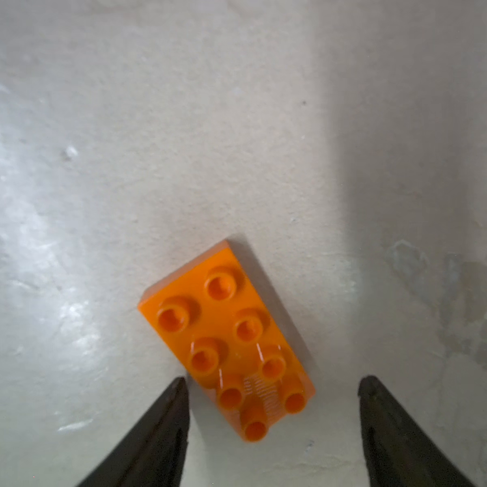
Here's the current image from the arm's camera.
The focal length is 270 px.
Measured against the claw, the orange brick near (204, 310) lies left.
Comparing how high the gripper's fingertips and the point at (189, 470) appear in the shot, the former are higher.
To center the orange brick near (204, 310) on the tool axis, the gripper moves 23 mm left and 31 mm up.
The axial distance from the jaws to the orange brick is 5 mm.
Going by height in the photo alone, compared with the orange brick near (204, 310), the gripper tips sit lower.
